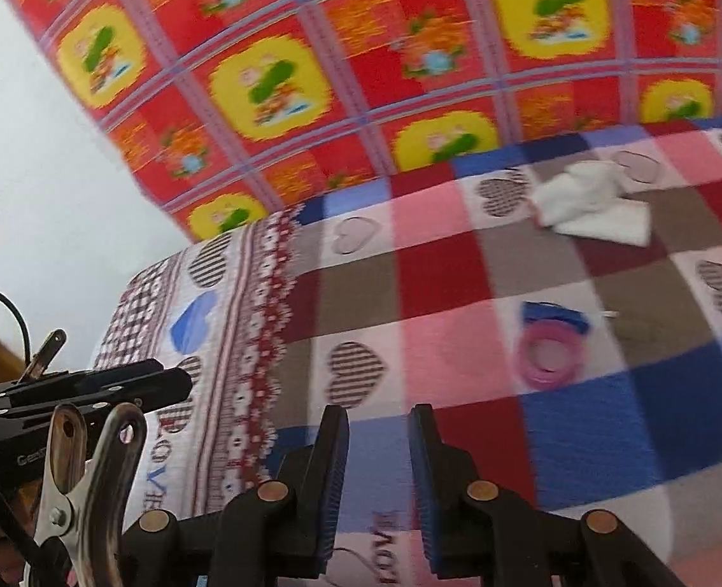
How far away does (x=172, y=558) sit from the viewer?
0.193 ft

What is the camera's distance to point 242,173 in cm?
44.2

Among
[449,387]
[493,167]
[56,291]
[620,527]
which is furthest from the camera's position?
[56,291]

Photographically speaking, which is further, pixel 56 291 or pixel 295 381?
pixel 56 291

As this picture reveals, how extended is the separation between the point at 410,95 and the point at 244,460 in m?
0.369

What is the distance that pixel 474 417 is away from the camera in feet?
0.760

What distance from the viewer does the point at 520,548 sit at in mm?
56

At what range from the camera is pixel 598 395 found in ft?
0.667

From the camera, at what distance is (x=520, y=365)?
0.786 ft

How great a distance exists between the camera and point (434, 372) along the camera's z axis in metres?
0.265

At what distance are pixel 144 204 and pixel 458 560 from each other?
0.554 m

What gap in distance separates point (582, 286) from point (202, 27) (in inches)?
16.13

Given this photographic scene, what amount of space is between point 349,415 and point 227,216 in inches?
13.40

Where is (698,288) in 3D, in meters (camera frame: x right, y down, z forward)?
(0.242, -0.008, 0.206)

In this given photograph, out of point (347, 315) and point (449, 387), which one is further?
point (347, 315)

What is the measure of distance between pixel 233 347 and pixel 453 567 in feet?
1.102

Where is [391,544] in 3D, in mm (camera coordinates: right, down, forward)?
(16, 147, 196)

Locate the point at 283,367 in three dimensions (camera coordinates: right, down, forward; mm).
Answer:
(-66, 62, 325)

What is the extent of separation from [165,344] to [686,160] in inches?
23.82

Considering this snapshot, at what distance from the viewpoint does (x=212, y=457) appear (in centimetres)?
29.4

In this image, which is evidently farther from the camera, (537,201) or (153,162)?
(153,162)

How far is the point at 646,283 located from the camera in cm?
23.1

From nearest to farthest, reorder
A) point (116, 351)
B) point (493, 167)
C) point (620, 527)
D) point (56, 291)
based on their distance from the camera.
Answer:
point (620, 527) < point (493, 167) < point (116, 351) < point (56, 291)
